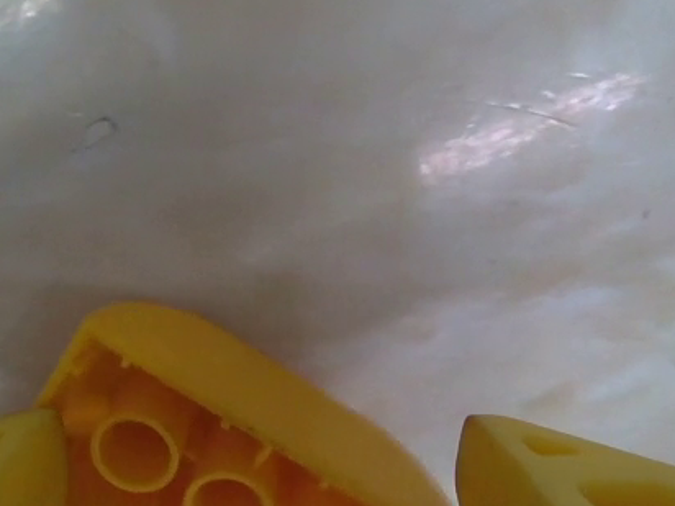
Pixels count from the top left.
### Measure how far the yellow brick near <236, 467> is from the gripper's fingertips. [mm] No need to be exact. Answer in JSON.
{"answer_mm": 5}

